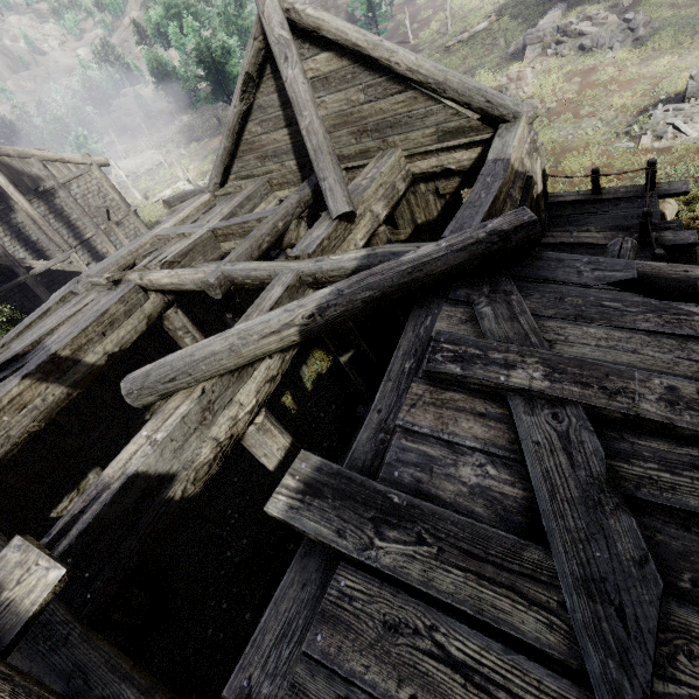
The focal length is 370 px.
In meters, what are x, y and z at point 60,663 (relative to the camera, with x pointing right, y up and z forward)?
(-1.87, -2.03, 2.48)

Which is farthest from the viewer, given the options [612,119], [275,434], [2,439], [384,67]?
[612,119]

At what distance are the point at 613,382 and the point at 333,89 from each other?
803 centimetres

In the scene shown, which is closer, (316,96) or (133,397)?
(133,397)

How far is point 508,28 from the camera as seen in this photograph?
97.4ft

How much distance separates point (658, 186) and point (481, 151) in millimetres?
5179

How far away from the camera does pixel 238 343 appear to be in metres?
4.10

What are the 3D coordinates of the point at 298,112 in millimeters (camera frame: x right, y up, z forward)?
(-894, 4147, 6510)

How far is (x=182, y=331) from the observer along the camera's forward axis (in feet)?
27.7

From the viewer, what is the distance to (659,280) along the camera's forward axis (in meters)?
3.55

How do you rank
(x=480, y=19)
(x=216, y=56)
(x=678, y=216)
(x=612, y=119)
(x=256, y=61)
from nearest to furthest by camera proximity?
(x=256, y=61) → (x=678, y=216) → (x=612, y=119) → (x=480, y=19) → (x=216, y=56)

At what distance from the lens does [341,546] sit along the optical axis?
2322 millimetres

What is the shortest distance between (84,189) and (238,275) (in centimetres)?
2214

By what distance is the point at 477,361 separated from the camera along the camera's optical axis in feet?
10.1

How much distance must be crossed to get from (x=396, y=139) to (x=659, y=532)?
814 cm

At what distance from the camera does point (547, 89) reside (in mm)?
18032

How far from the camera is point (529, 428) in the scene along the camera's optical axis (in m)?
2.62

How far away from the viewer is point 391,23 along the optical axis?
5287 centimetres

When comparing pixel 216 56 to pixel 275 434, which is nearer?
pixel 275 434

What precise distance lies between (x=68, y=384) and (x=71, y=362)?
0.39 metres

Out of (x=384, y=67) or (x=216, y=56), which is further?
(x=216, y=56)

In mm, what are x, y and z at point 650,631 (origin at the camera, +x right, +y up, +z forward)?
(1458, -1367, 1793)

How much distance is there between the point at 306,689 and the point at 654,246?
28.4 feet
